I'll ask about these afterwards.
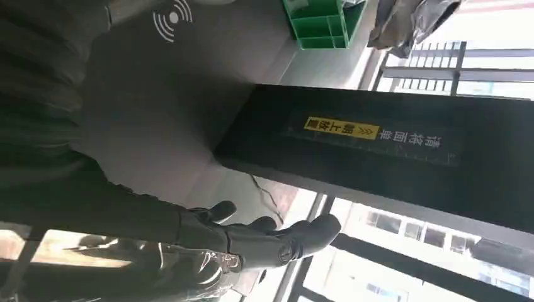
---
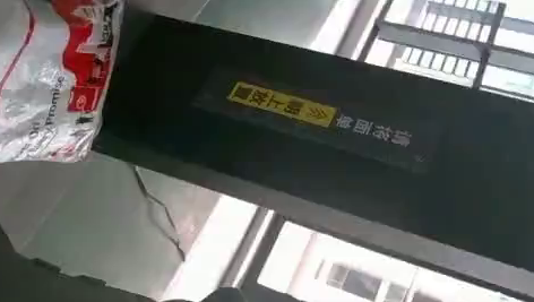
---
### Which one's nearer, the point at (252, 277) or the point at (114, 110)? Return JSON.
{"answer": "point at (114, 110)"}

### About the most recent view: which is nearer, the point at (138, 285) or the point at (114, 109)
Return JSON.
{"answer": "point at (114, 109)"}

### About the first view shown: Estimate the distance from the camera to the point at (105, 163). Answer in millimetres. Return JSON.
{"answer_mm": 281}

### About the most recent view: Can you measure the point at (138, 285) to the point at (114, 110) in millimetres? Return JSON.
{"answer_mm": 347}

